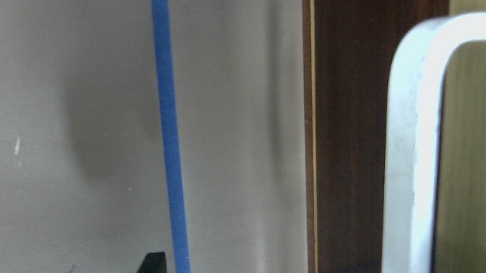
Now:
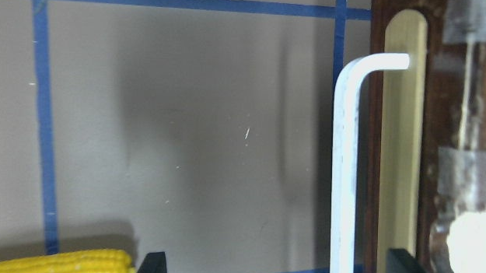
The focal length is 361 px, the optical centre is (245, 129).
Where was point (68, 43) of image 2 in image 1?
out of view
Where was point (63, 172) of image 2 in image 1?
out of view
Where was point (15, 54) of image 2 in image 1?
out of view
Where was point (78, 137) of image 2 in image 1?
out of view
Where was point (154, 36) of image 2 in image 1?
out of view
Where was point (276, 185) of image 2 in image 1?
[80, 217]
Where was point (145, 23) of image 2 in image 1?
out of view
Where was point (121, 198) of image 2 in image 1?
out of view
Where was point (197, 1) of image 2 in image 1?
out of view
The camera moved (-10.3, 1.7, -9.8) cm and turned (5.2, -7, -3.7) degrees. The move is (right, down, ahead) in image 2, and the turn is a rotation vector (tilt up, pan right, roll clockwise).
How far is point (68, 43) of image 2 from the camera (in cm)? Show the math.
Match in image 1: out of view, so can't triangulate
Depth ≈ 26.8 cm
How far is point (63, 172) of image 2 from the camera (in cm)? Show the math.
Match in image 1: out of view, so can't triangulate
Depth ≈ 27.6 cm
